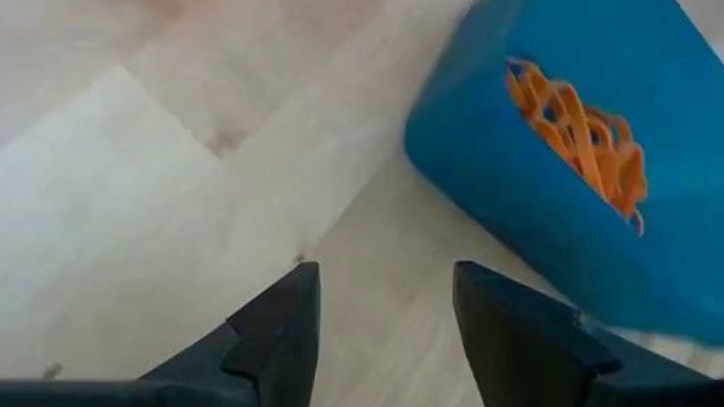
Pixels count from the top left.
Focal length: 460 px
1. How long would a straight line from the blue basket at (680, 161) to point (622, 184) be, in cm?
About 7.3 cm apart.
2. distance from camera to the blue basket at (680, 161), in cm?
Approximately 28.1 cm.
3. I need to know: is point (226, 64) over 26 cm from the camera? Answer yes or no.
No.
